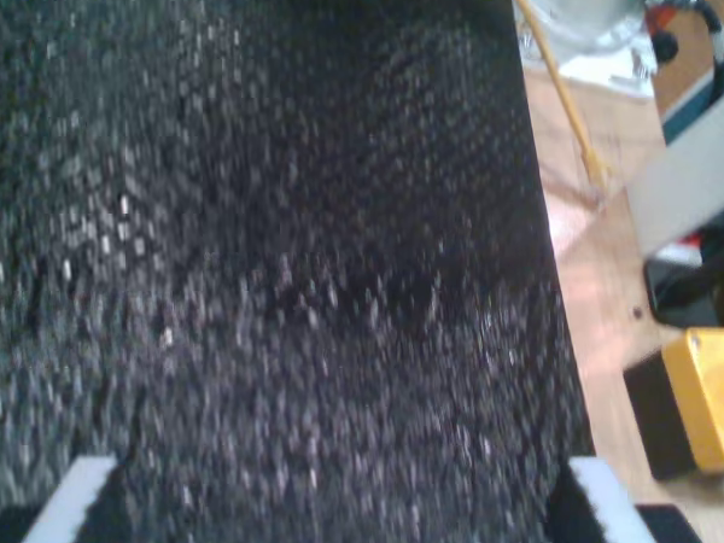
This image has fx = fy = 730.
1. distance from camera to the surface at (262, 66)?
0.362 m
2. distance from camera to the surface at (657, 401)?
0.417 m
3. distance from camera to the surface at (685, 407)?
0.397 m
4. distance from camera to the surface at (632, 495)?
0.412 m
